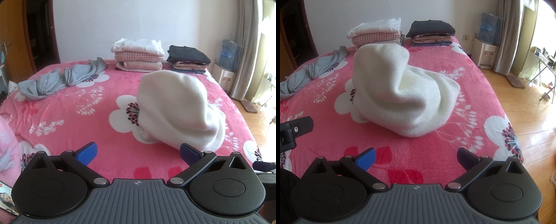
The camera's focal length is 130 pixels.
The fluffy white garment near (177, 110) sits 0.312 meters from the camera.
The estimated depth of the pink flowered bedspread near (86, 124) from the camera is 0.411 meters.
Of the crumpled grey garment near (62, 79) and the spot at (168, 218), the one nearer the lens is the spot at (168, 218).
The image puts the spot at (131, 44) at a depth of 0.635 meters.
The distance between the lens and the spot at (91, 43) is 1.476 meters.
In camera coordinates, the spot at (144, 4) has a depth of 1.109 meters.
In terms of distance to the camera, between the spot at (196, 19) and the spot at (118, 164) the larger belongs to the spot at (196, 19).
